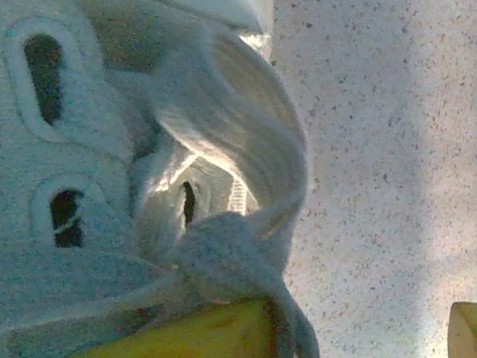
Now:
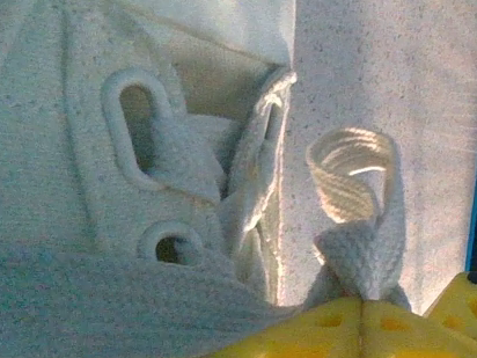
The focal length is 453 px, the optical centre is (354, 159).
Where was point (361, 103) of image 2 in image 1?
[407, 88]
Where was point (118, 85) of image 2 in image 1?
[22, 33]
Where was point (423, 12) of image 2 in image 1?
out of view
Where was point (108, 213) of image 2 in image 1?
[3, 161]
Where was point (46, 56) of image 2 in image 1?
out of view
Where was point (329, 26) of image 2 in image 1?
[364, 3]
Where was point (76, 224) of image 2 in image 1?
out of view
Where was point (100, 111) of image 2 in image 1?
out of view
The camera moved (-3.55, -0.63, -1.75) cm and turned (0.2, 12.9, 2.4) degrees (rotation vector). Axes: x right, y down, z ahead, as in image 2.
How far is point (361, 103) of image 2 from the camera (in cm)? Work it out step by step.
Same point in image 1: (407, 88)
Lens distortion: small
Without the rotation = (407, 88) rotated by (-0.2, -12.9, -2.4) degrees = (302, 90)
Parallax in x = 302 - 361 = -59 px
Pixels from centre = 302 - 354 = -52 px
Depth = (focal length × move right - pixels from centre × move ahead) / parallax = (453 × (-3.55) - (-52) × (-1.75)) / (-59) = (-1608.15 - 91) / (-59) = -1699.15 / (-59) = 28.8 cm
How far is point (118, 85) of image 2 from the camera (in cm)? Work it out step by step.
Same point in image 1: (22, 33)
Lens distortion: too large to triangulate
Estimated depth ≈ 8.4 cm
